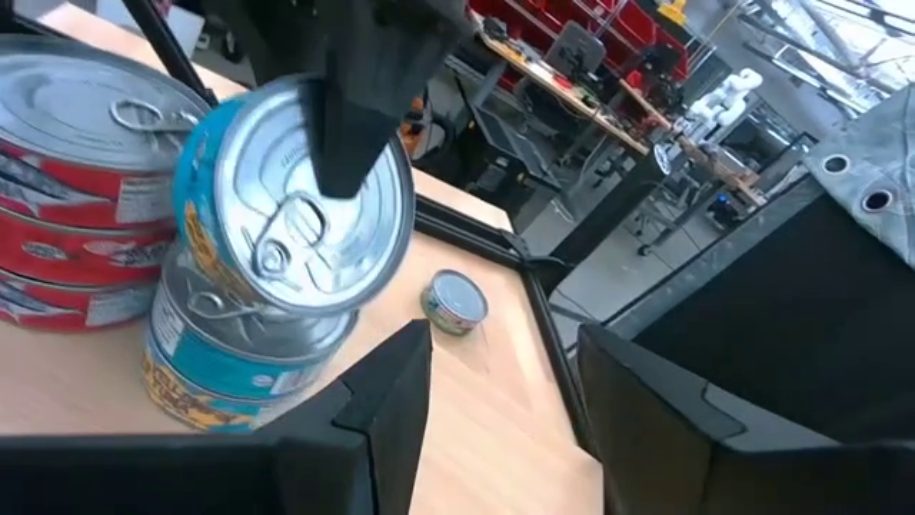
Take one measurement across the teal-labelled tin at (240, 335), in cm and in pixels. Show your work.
Physical size ≈ 7.2 cm
Endpoints: (153, 303), (323, 367)
Size in the image = sqrt((323 - 153)^2 + (367 - 303)^2) = 182 px
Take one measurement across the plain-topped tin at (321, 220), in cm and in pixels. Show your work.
Physical size ≈ 8.3 cm
Endpoints: (196, 129), (393, 272)
Size in the image = sqrt((393 - 196)^2 + (272 - 129)^2) = 243 px
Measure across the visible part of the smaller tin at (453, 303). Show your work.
Physical size ≈ 7.7 cm
Endpoints: (432, 282), (475, 325)
Size in the image = sqrt((475 - 432)^2 + (325 - 282)^2) = 61 px
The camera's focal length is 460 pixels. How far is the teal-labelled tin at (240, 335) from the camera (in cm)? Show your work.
Distance = focal length * physical size / size in the image = 460 * 7.2 / 182 = 18.2 cm
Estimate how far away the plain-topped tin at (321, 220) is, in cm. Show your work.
Distance = focal length * physical size / size in the image = 460 * 8.3 / 243 = 15.7 cm
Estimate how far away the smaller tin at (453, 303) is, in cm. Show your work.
Distance = focal length * physical size / size in the image = 460 * 7.7 / 61 = 58.1 cm
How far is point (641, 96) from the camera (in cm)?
353.1
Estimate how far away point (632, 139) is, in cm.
326.6
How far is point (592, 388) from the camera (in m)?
0.09
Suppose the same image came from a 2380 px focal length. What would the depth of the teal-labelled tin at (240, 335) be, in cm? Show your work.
Distance = focal length * physical size / size in the image = 2380 * 7.2 / 182 = 94.2 cm
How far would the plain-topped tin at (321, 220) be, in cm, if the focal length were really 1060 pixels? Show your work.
Distance = focal length * physical size / size in the image = 1060 * 8.3 / 243 = 36.2 cm
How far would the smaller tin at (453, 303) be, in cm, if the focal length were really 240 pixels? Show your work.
Distance = focal length * physical size / size in the image = 240 * 7.7 / 61 = 30.3 cm
